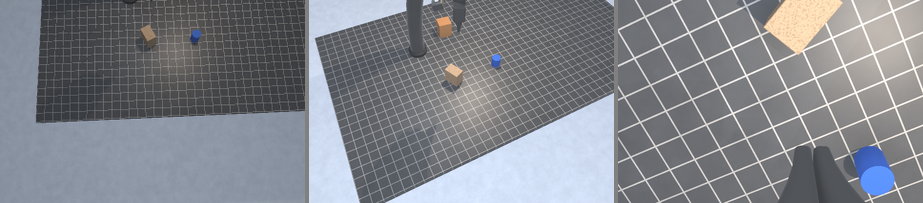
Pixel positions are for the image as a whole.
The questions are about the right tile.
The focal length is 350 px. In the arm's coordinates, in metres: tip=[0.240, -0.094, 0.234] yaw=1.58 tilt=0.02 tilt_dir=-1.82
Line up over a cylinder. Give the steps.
Cylinder: at (874, 171)
Going straight down, the gripper lands at: (800, 34)
Error right in the picture ≈ 0.093 m
Error up in the picture ≈ -0.167 m
Picture right, in the arm's axes = (cos(yaw), sin(yaw)) = (cos(1.58), sin(1.58)) = (-0.009, 1.000)
Picture up, in the arm's axes = (-sin(yaw), cos(yaw)) = (-1.000, -0.009)
Move = error right × picture right + error up × picture up = 0.093 × (-0.009, 1.000) + (-0.167) × (-1.000, -0.009) = (0.166, 0.095) m
New position = tip + move = (0.240, -0.094) + (0.166, 0.095) = (0.406, 0.001) m
Distance to move = √(0.166² + 0.095²) = 0.191 m
Lined up before moving (within 0.02 m)? 0.191 ≥ 0.02, so no
